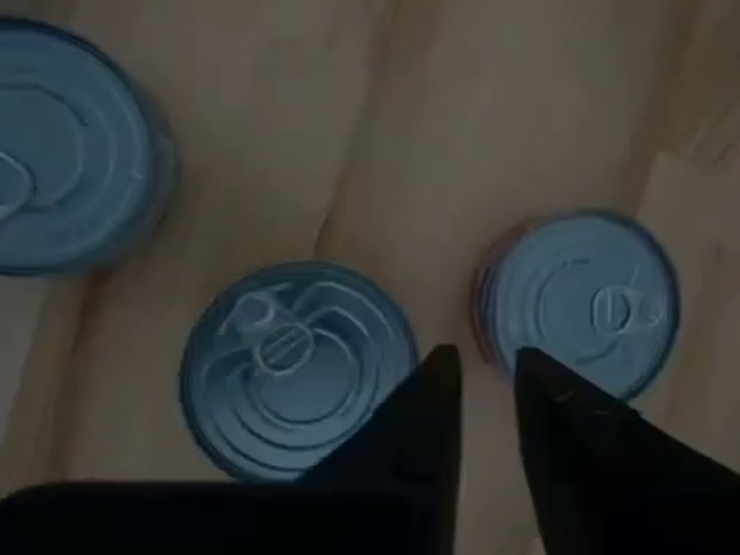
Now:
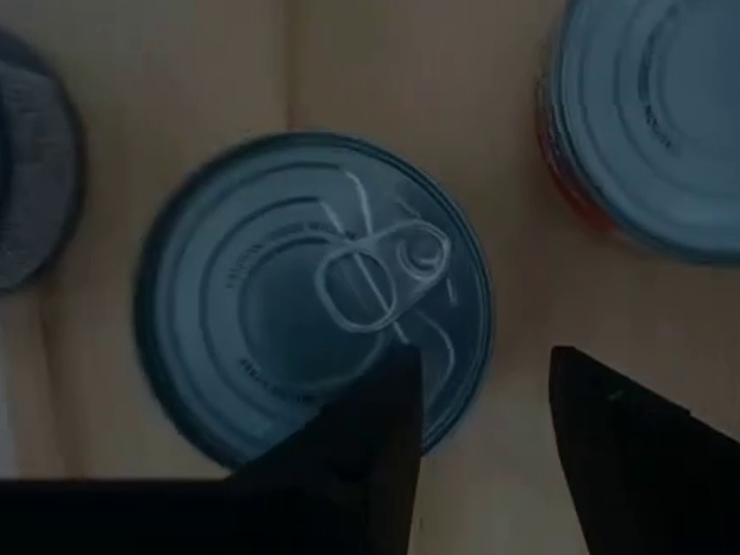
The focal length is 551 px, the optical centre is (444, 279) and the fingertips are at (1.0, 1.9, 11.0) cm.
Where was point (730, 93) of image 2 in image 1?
[577, 318]
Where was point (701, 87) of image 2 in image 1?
[565, 310]
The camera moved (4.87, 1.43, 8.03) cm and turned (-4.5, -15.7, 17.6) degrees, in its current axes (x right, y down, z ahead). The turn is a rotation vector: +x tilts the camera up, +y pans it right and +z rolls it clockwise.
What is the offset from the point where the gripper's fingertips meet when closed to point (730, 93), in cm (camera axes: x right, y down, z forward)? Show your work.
Match in image 1: (577, 318)
Lens distortion: small
Corrected for the turn = (577, 318) rotated by (4.5, 15.7, -17.6) degrees = (750, 205)
Shift in y = 205 - 93 = 112 px
Pixels from centre = 205 - 279 = -74 px
Depth = (focal length × move down - pixels from centre × move ahead) / shift = (551 × 1.43 - (-74) × 8.03) / 112 = (787.93 - (-594.22)) / 112 = 1382.15 / 112 = 12.3 cm
Right of the camera = (x - centre x) × depth / focal length = (730 - 444) × 12.3 / 551 = 6.4 cm
Down from the camera = (y - centre y) × depth / focal length = (93 - 279) × 12.3 / 551 = -4.2 cm
Offset = (right, down, depth) - fingertips = (6.4, -4.2, 12.3) - (1.0, 1.9, 11.0) = (5.4, -6.1, 1.3) cm
Would the fingertips close on that exact spot? no
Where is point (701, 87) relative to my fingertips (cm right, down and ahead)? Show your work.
Match in image 1: (565, 310)
Lens distortion: small
Corrected for the turn = (565, 310) rotated by (4.5, 15.7, -17.6) degrees = (733, 201)
Shift in y = 201 - 87 = 114 px
Pixels from centre = 201 - 279 = -78 px
Depth = (focal length × move down - pixels from centre × move ahead) / shift = (551 × 1.43 - (-78) × 8.03) / 114 = (787.93 - (-626.34)) / 114 = 1414.27 / 114 = 12.4 cm
Right of the camera = (x - centre x) × depth / focal length = (701 - 444) × 12.4 / 551 = 5.8 cm
Down from the camera = (y - centre y) × depth / focal length = (87 - 279) × 12.4 / 551 = -4.3 cm
Offset = (right, down, depth) - fingertips = (5.8, -4.3, 12.4) - (1.0, 1.9, 11.0) = (4.8, -6.2, 1.4) cm
Would the fingertips close on that exact spot? no
